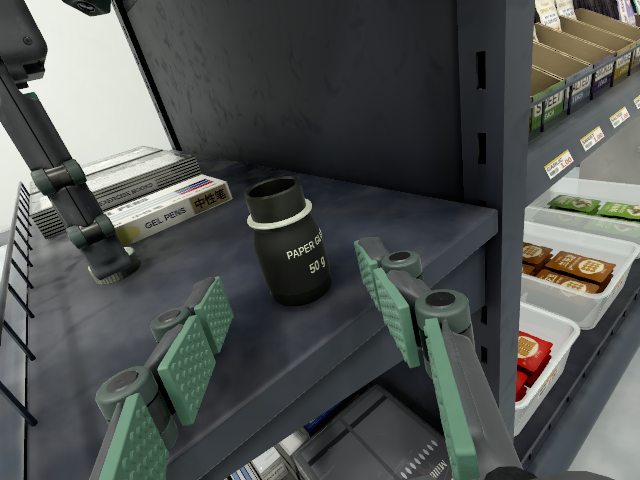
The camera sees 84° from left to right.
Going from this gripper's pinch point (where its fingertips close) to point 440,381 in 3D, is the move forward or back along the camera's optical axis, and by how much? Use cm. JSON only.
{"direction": "back", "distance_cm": 8.8}

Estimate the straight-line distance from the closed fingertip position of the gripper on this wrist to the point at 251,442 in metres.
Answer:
0.08

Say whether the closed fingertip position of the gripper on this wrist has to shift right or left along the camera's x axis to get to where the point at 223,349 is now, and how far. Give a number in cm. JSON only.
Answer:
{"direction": "left", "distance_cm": 3.9}

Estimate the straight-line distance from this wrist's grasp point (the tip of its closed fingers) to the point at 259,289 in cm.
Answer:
7.2

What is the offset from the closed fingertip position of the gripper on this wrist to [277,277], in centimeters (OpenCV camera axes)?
(-1.1, -0.5, 3.0)

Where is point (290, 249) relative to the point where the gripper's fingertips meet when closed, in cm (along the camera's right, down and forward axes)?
(-0.3, -2.1, 2.1)

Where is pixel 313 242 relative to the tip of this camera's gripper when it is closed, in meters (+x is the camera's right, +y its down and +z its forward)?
(0.009, -0.025, 0.027)

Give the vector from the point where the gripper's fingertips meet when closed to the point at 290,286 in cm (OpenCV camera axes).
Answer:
(-0.4, 0.0, 3.1)

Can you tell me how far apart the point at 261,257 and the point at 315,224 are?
3.5 cm

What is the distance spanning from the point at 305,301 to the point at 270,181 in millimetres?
71

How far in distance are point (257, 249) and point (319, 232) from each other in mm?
36

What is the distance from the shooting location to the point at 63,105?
8.362 ft

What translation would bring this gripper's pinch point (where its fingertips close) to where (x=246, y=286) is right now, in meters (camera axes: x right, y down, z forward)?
(-0.037, 0.005, 0.073)

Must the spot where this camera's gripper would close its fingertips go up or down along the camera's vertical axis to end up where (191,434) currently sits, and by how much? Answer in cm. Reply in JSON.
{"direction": "down", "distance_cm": 5.5}

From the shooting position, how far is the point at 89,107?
8.671ft

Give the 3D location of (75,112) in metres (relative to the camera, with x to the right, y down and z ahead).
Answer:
(-1.777, -0.926, 2.600)

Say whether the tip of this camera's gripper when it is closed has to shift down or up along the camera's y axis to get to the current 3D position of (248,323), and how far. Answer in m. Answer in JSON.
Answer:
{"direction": "down", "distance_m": 0.022}

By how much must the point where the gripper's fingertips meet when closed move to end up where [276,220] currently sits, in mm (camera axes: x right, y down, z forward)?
(-10, -36, 17)

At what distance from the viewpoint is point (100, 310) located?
0.840 feet

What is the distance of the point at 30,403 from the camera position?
0.19 meters
